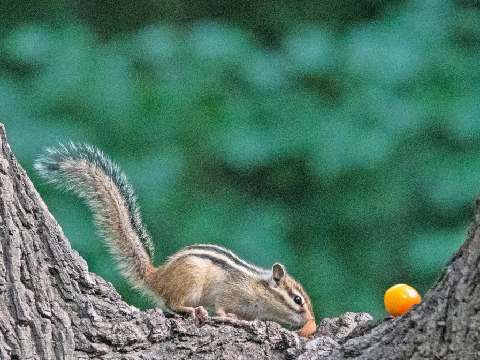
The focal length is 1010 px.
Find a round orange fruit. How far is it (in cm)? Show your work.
Position in the image: (401, 299)
Endpoints: (385, 306), (417, 292)
Size in pixels = √((417 − 385)² + (306 − 292)²) = 35 px
Physical size ≈ 1.9 cm
Depth = focal length × physical size / size in pixels = 1010 × 1.9 / 35 = 54.8 cm
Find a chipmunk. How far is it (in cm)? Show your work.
Position in the image: (181, 269)
Endpoints: (37, 159), (301, 324)
Size in pixels = √((301 − 37)² + (324 − 159)²) = 311 px
Physical size ≈ 20.9 cm
Depth = focal length × physical size / size in pixels = 1010 × 20.9 / 311 = 67.9 cm
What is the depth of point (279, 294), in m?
0.73
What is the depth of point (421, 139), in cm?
84.3
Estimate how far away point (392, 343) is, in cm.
47.2
